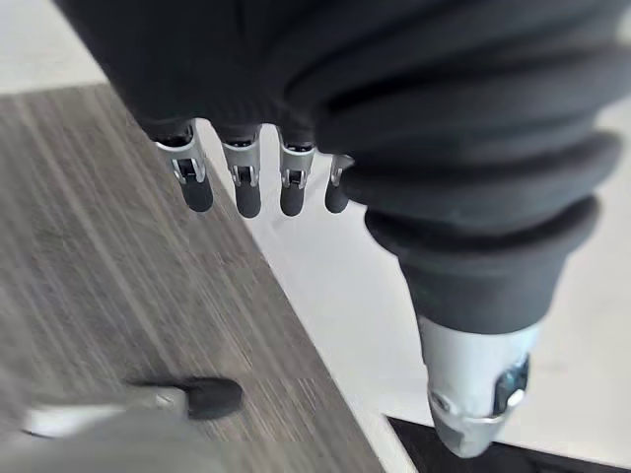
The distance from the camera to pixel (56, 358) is 48.6 cm.
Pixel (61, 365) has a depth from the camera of 48.7 cm.
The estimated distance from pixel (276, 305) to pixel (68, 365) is 37.1 cm.
